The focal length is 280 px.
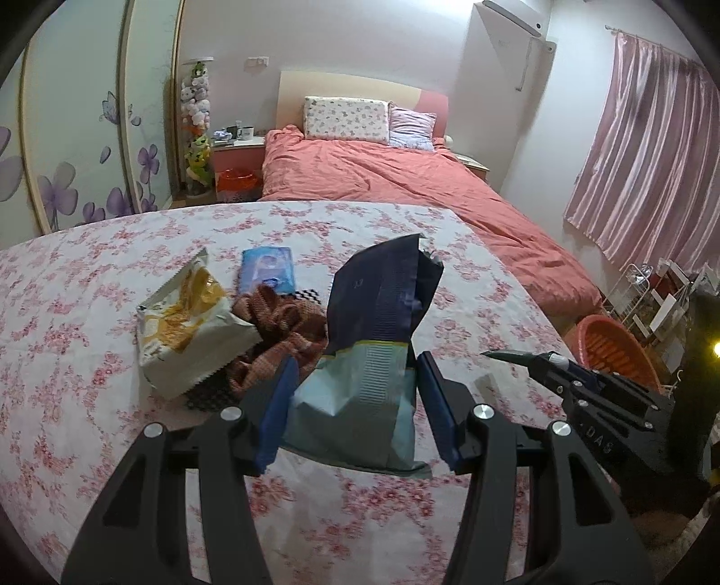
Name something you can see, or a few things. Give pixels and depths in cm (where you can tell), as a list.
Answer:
- brown plaid cloth [279, 329]: 19.1 cm
- salmon cover [383, 180]: 130.2 cm
- blue tissue pack [268, 270]: 25.5 cm
- flowered table [68, 405]

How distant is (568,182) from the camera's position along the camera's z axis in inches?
77.53

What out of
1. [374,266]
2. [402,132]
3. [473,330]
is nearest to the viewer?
[374,266]

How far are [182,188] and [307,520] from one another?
8.200 feet

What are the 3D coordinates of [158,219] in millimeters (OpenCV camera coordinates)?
(-307, -115, 333)

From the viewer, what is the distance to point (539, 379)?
16.2 cm

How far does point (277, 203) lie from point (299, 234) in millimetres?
102

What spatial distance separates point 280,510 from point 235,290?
0.20 m

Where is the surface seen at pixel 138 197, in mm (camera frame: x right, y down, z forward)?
(-1333, -588, 1214)

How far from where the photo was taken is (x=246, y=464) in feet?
0.20

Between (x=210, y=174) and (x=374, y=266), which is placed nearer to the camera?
(x=374, y=266)

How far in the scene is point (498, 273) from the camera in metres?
0.36

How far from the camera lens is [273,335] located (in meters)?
0.19

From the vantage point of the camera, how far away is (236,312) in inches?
7.65

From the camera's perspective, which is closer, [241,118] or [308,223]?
[308,223]

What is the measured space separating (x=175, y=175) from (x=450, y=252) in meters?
2.33

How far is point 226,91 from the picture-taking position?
1.53 metres

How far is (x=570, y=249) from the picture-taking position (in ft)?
6.84
